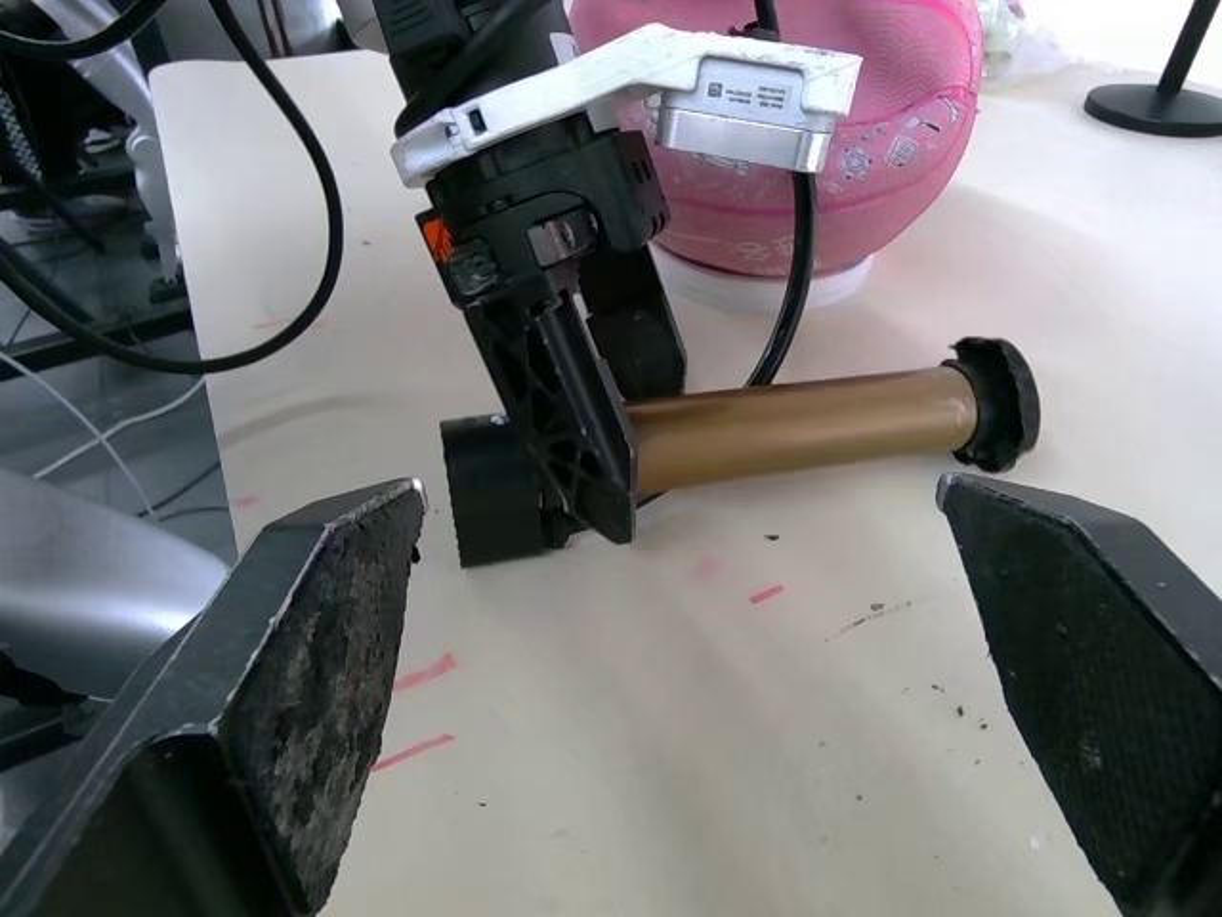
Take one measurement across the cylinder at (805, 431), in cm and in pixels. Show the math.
True size: about 2.6 cm
Opposite edges: (799, 384), (810, 466)
Size in pixels = sqrt((810 - 799)^2 + (466 - 384)^2) = 83 px
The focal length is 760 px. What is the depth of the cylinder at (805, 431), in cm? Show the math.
Depth = focal length * true size / size in pixels = 760 * 2.6 / 83 = 23.8 cm
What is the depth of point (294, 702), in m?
0.064
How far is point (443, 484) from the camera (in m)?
0.263
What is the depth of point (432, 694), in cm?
20.3
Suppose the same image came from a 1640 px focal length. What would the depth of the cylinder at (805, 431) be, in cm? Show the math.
Depth = focal length * true size / size in pixels = 1640 * 2.6 / 83 = 51.4 cm
